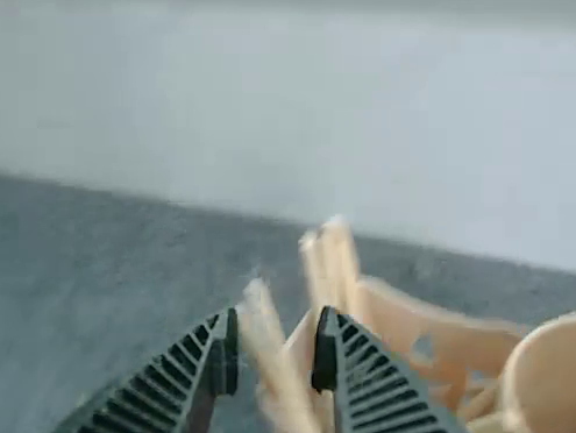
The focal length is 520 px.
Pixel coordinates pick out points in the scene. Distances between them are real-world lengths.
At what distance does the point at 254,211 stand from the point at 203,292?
12.0cm

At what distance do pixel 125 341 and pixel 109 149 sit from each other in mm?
233

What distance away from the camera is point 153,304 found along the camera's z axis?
0.426 meters

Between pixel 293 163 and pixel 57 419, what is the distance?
27.9 centimetres

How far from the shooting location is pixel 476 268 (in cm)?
46.1

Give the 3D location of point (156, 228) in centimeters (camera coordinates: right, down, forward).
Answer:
(-13.0, 1.2, 51.6)

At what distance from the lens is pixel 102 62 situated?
1.595 feet

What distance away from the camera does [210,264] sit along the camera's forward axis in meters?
0.469

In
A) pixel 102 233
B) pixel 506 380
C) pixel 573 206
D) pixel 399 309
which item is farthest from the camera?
pixel 102 233

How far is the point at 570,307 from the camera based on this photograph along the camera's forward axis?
419mm

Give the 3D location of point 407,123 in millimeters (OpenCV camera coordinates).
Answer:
(96, -74, 425)

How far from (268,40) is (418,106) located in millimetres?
130

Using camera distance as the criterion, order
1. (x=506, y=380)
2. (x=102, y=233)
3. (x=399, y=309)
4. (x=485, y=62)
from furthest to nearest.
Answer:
(x=102, y=233), (x=485, y=62), (x=399, y=309), (x=506, y=380)

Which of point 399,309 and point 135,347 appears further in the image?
point 135,347

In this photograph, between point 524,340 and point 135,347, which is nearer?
point 524,340

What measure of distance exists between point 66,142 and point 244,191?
20.5cm

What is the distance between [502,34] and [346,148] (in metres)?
0.147

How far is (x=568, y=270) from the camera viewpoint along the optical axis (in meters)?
0.449

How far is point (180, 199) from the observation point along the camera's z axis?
21.72 inches

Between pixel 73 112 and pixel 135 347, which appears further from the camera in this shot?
pixel 73 112

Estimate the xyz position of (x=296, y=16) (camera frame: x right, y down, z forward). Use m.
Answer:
(0.006, -0.153, 0.406)

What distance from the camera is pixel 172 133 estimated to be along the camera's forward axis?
0.507m

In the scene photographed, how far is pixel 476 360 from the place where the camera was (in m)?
0.204
